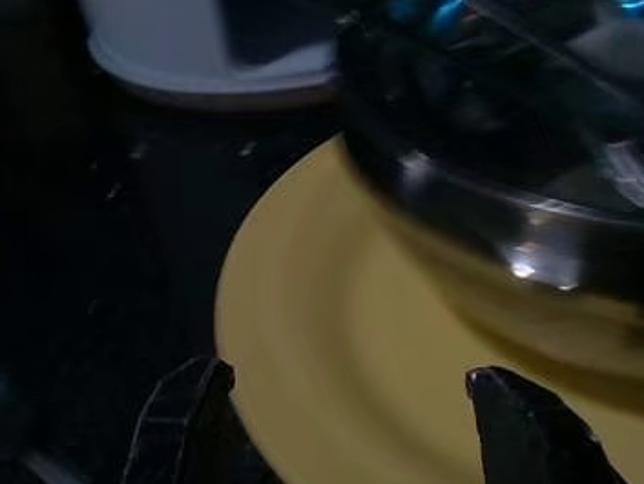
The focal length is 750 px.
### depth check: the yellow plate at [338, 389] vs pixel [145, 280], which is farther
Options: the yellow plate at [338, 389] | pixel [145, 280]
pixel [145, 280]

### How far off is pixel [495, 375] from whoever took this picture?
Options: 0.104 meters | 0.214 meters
0.104 meters

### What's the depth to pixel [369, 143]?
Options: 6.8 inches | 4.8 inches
6.8 inches

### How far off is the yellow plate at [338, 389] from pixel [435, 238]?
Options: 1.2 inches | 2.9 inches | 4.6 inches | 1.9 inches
1.9 inches

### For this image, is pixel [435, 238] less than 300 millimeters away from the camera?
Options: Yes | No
Yes

